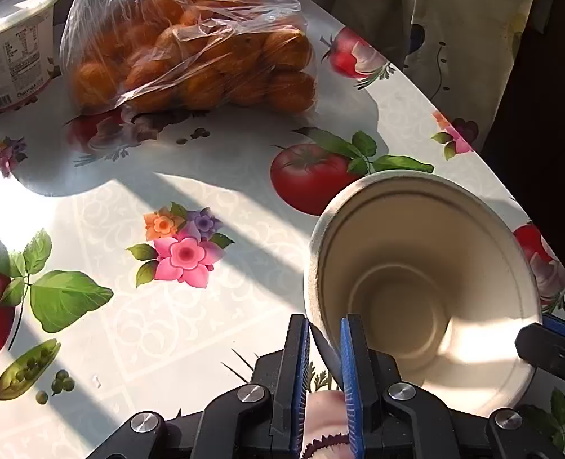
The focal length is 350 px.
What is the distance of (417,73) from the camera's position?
15.24 inches

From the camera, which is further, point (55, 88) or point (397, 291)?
point (55, 88)

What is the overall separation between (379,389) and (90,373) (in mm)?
138

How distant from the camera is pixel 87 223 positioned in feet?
0.61

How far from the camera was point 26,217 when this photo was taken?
0.18 m

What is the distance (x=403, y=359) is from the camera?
0.552 feet

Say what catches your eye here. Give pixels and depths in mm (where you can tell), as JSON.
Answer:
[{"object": "flowered tablecloth", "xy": [110, 209], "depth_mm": 194}, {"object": "white tub", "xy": [8, 45]}, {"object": "beige bowl", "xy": [422, 286], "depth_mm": 183}]

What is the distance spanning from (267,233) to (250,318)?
2.10 inches

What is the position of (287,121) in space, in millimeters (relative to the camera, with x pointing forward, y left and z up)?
(265, -2, 86)

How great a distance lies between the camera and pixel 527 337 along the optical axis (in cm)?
12.8

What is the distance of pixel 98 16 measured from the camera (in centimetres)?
18.9

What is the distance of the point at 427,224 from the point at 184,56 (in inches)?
7.68

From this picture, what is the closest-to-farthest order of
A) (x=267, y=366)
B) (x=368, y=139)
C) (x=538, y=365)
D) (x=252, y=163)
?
1. (x=267, y=366)
2. (x=538, y=365)
3. (x=252, y=163)
4. (x=368, y=139)

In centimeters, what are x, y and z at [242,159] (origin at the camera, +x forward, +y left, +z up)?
(23.3, 2.8, 4.8)

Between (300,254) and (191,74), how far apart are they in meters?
0.15

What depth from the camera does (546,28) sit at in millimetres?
537

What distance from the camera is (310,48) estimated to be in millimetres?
244

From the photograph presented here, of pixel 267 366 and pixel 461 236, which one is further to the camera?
pixel 461 236
